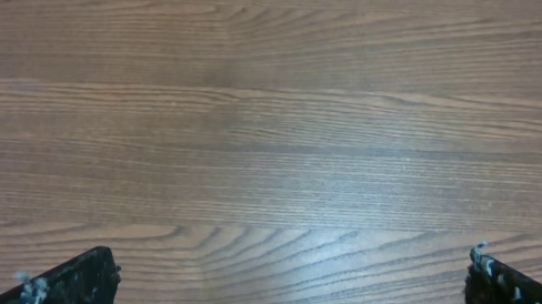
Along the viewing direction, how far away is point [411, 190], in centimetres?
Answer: 38.0
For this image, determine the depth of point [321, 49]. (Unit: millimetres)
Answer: 443
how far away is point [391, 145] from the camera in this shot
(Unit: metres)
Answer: 0.397
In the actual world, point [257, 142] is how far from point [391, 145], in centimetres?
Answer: 15.1
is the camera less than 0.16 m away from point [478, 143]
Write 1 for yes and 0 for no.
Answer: 0
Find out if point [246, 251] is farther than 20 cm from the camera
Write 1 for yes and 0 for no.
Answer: 1
